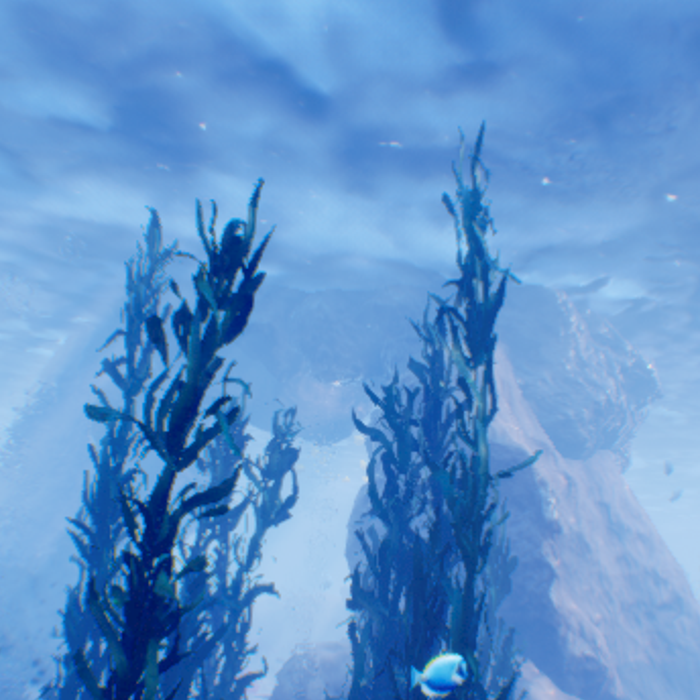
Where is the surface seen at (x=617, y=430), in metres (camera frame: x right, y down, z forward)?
(7.62, 2.37, 18.07)

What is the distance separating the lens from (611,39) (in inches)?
411

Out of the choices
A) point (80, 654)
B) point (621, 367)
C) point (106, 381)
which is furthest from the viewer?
point (106, 381)

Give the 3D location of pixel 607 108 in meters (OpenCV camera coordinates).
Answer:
(4.44, -4.02, 11.73)

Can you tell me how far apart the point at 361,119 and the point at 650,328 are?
11878mm

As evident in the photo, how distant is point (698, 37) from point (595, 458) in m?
10.9

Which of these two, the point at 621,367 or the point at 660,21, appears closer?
the point at 660,21

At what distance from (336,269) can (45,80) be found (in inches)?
322

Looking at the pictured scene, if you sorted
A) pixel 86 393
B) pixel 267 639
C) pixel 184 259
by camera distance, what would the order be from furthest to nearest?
1. pixel 267 639
2. pixel 86 393
3. pixel 184 259

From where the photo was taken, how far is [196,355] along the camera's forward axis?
4307 mm

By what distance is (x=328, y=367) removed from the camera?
62.6 feet

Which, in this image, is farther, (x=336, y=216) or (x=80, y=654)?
(x=336, y=216)

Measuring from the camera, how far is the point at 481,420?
19.1 ft

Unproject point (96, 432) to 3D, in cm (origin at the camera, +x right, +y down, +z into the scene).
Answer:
(-909, 313, 2362)

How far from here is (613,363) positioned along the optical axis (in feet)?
58.7

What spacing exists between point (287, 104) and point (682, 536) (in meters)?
75.0

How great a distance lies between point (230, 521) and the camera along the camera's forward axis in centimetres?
1050

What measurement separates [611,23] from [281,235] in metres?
9.23

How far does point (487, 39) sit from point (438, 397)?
6.04m

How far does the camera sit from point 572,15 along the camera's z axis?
10149 mm

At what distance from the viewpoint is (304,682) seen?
39.8ft

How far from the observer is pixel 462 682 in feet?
16.6

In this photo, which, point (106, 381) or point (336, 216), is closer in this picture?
point (336, 216)
